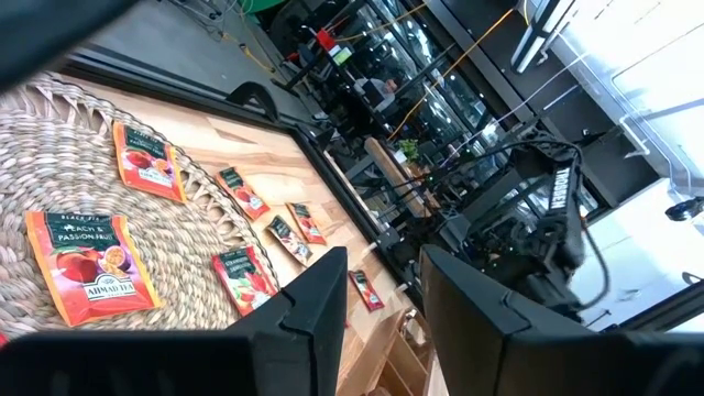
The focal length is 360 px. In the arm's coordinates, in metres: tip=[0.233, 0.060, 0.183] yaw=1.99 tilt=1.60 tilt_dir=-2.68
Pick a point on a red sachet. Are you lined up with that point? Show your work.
Red sachet: at (89, 267)
Spot straight below the gripper: below the picture
Gap right in the picture ≈ -0.067 m
Gap up in the picture ≈ 0.097 m
Picture right, in the arm's axes = (cos(yaw), sin(yaw)) = (cos(1.99), sin(1.99)) = (-0.407, 0.913)
Picture up, in the arm's axes = (-sin(yaw), cos(yaw)) = (-0.913, -0.407)
Move = gap right × picture right + gap up × picture up = -0.067 × (-0.407, 0.913) + 0.097 × (-0.913, -0.407) = (-0.061, -0.101) m
Goal = tip + move = (0.233, 0.060) + (-0.061, -0.101) = (0.172, -0.041) m
Distance to move = √((-0.061)² + (-0.101)²) = 0.118 m
Lined up (within 0.02 m)? 0.118 ≥ 0.02, so no
